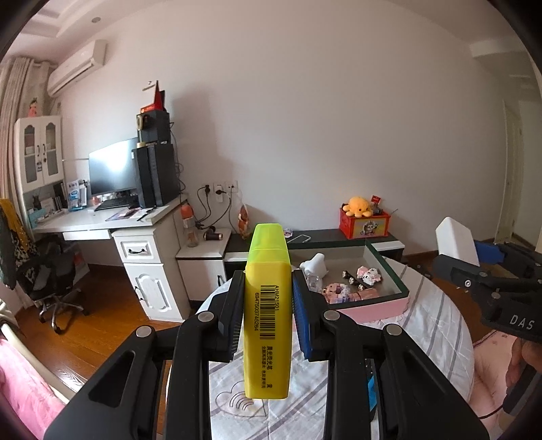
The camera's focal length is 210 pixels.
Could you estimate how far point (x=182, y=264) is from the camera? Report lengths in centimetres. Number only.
116.0
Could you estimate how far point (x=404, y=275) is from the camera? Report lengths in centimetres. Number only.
42.2
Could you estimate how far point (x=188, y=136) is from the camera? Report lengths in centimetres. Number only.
126.1
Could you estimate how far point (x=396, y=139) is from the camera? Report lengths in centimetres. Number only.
126.2
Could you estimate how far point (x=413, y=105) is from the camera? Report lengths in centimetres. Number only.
115.8
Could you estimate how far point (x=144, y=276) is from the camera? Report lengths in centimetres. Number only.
101.0
